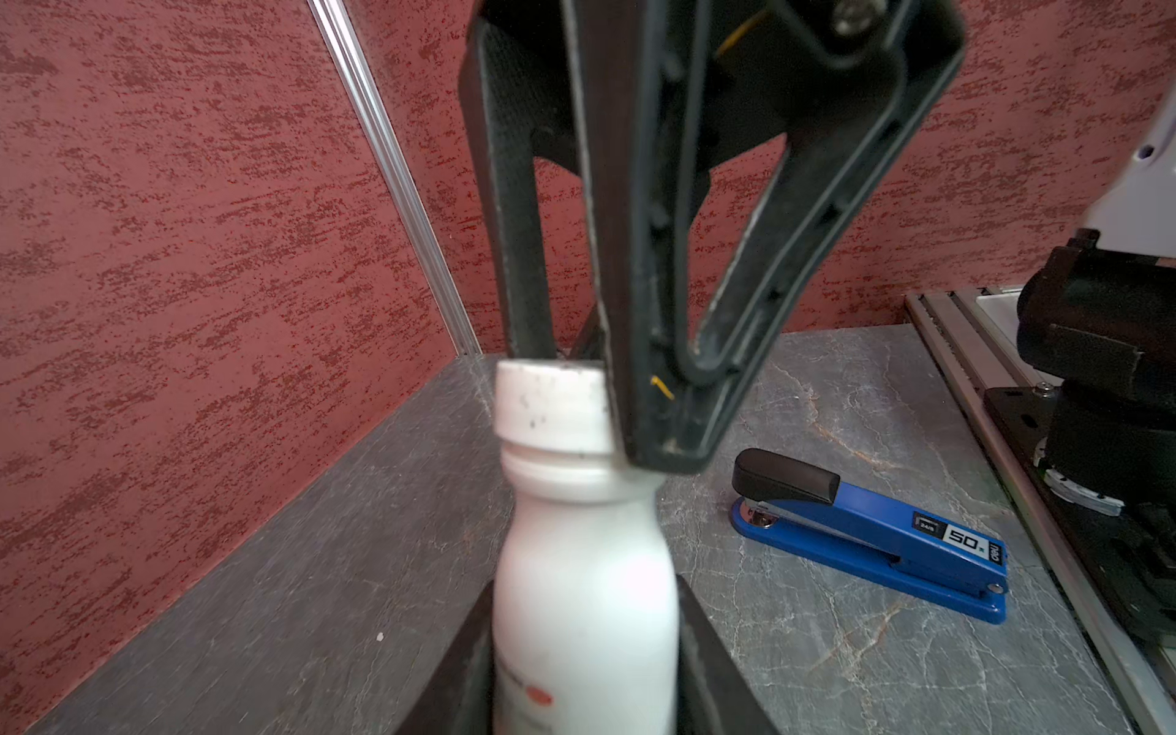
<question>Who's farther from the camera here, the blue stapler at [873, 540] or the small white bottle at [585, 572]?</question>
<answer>the blue stapler</answer>
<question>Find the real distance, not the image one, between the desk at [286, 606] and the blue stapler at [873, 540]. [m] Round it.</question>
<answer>0.48 metres</answer>
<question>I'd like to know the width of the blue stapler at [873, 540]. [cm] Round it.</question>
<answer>5 centimetres</answer>
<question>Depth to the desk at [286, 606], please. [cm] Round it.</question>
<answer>38 centimetres</answer>
